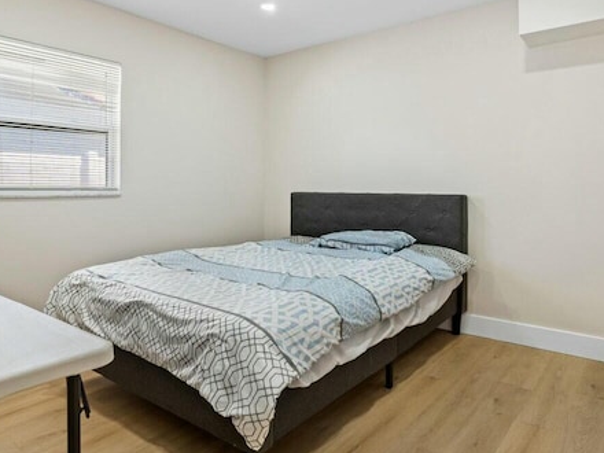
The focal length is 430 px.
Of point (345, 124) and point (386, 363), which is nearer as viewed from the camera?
point (386, 363)

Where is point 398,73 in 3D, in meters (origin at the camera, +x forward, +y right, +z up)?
(3.70, 0.85, 1.34)

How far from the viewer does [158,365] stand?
6.33ft

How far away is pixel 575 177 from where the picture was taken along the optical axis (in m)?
2.93

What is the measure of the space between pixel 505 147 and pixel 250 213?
8.51 feet

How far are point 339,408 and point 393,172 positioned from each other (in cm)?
214

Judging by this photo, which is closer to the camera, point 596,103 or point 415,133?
point 596,103

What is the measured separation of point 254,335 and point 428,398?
1.33 metres

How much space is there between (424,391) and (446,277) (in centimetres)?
72

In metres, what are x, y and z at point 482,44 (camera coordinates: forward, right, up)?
(3.25, 1.40, 1.41)

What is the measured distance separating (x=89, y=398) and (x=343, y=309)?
5.09 feet

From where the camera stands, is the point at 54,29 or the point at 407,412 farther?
the point at 54,29

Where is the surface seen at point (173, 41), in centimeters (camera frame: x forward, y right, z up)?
(381, -114, 165)

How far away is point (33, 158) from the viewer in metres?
3.09

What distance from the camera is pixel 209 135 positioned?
4172 mm

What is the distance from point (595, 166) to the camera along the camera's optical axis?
285 centimetres

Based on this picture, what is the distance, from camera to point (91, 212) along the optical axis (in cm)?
335

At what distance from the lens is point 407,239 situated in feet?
10.9

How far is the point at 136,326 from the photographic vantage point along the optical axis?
2002mm

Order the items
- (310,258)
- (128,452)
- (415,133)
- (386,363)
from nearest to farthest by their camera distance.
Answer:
1. (128,452)
2. (386,363)
3. (310,258)
4. (415,133)

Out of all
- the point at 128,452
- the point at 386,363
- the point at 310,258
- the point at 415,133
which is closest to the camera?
the point at 128,452

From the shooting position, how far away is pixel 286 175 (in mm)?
4613

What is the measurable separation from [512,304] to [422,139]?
1478 millimetres
